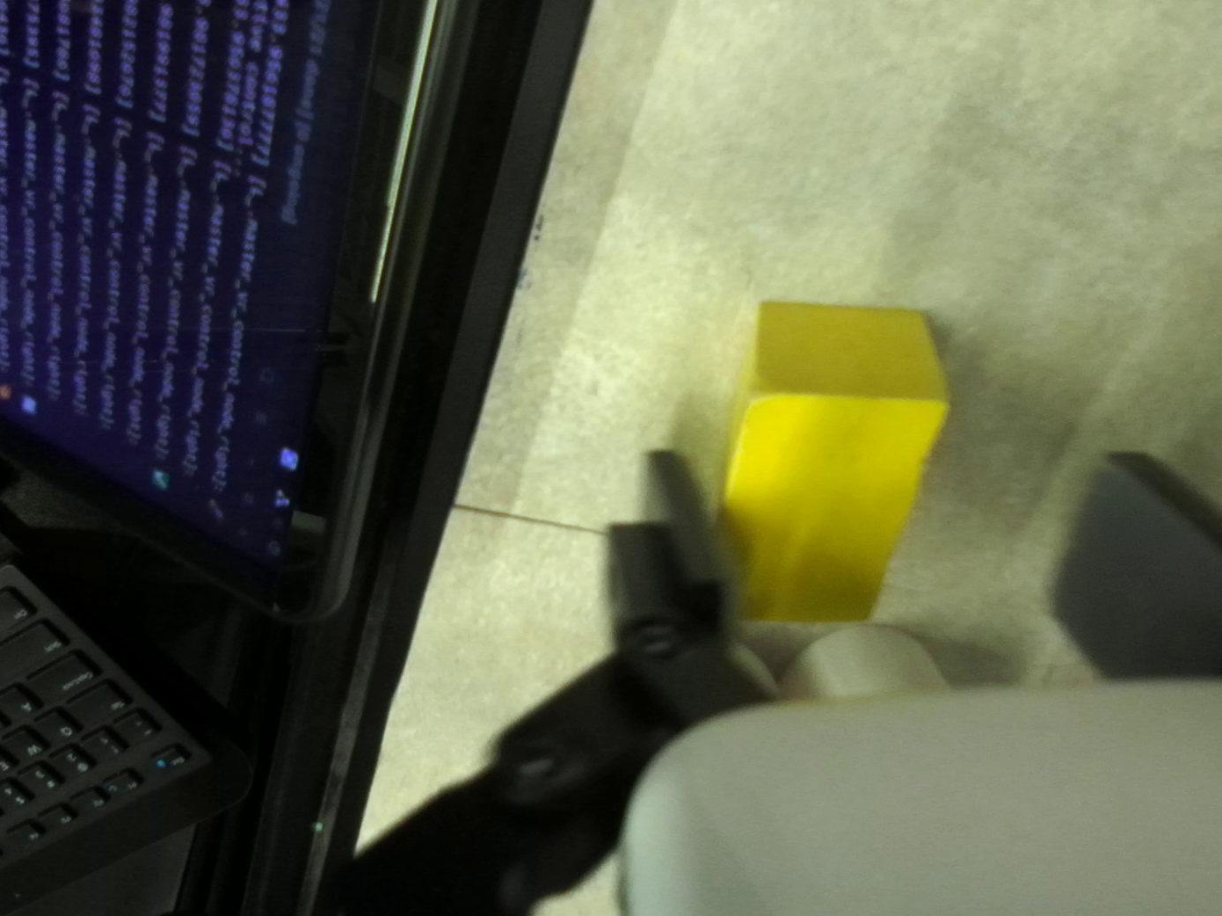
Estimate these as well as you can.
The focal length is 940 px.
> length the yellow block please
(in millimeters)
53
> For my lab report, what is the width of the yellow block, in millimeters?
29
